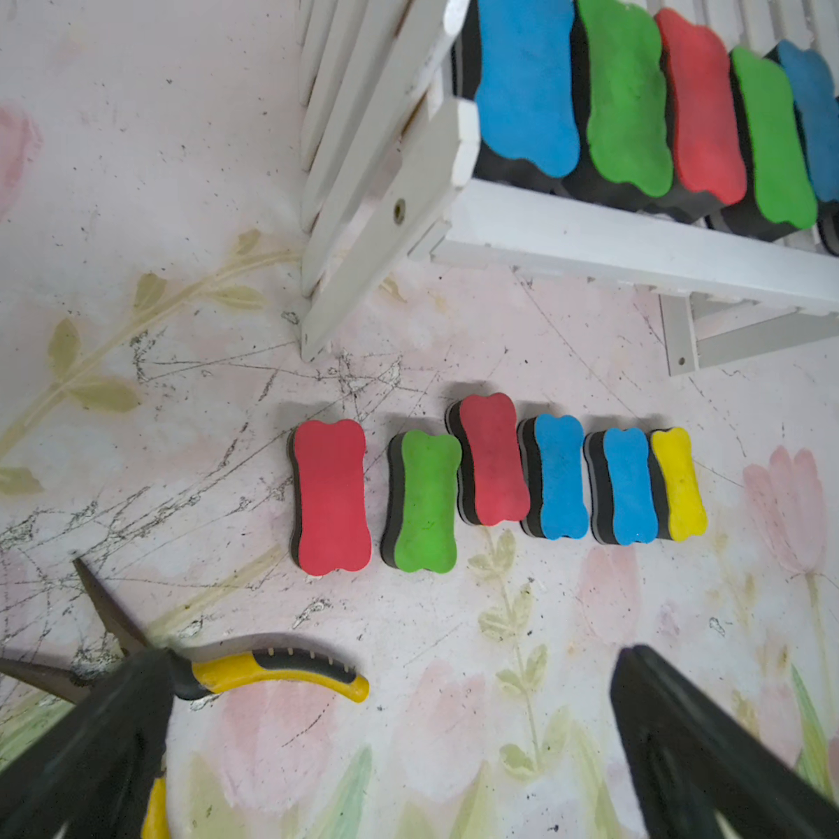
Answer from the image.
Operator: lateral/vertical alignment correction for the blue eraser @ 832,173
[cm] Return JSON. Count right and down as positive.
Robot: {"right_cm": 18.8, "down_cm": -8.2}
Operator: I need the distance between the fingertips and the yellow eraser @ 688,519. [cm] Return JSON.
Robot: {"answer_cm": 30.4}
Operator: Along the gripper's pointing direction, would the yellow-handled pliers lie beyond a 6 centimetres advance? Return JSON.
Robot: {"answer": true}
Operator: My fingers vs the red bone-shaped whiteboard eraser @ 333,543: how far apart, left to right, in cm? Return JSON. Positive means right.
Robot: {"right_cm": -2.9}
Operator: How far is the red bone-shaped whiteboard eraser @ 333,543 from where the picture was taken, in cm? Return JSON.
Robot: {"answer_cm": 23.3}
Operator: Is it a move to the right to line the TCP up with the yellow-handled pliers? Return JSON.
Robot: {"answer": false}
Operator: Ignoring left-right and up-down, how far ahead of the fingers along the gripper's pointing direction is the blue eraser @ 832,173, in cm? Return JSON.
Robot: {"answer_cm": 15.9}
